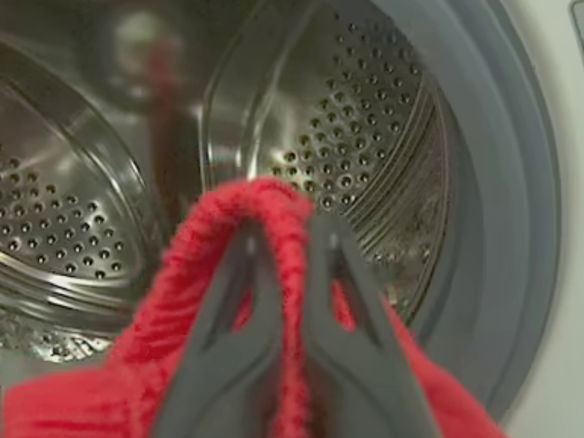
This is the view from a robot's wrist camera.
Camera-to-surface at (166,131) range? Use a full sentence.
The surface at (166,131) lies at roughly 59.2 centimeters from the camera.

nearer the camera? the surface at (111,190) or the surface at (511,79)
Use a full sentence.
Looking at the surface at (111,190) and the surface at (511,79), what sits nearer the lens is the surface at (511,79).

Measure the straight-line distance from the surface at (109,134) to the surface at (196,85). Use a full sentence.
The actual distance between the surface at (109,134) and the surface at (196,85) is close to 8.1 centimeters.

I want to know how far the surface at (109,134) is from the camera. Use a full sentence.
The surface at (109,134) sits 59.0 centimeters from the camera.

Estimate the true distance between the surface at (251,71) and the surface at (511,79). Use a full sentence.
The direct distance between the surface at (251,71) and the surface at (511,79) works out to 36.6 centimeters.

